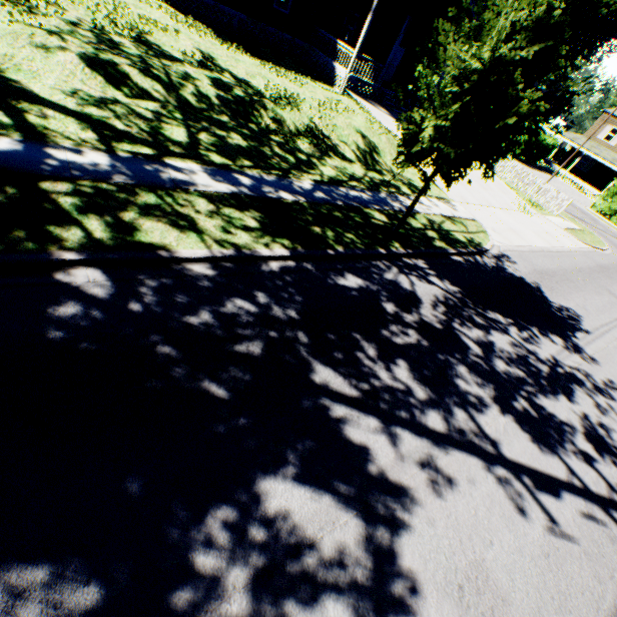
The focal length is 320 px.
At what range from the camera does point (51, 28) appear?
860 cm

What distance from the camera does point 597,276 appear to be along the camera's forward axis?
50.6 ft

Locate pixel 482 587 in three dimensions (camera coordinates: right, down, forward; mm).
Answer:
(1987, 3195, 3670)

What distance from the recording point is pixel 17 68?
7292 millimetres

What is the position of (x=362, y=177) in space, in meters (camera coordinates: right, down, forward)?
(1.99, -4.87, 12.01)

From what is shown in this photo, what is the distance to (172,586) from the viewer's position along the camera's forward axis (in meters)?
2.69

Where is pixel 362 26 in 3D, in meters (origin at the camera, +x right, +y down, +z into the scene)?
(3.58, -18.95, 21.71)

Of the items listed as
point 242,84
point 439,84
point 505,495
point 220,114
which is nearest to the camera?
point 505,495

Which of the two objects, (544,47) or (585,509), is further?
(544,47)

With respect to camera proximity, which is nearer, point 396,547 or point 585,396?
point 396,547

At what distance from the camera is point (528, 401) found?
647 cm

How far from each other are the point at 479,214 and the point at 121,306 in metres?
15.1

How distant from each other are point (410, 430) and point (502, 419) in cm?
220

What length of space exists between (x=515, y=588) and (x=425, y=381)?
9.18 ft

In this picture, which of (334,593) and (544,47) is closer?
(334,593)

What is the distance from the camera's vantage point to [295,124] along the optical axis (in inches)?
477

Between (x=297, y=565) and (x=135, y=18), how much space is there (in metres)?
17.1

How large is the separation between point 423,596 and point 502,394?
4.13m

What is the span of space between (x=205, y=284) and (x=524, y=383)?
6769 millimetres

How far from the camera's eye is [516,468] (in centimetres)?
511

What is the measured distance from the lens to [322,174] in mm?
10620

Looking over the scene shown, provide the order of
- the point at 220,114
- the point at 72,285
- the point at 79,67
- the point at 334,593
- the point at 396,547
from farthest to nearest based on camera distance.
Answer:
the point at 220,114, the point at 79,67, the point at 72,285, the point at 396,547, the point at 334,593

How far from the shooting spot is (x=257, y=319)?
5159 millimetres
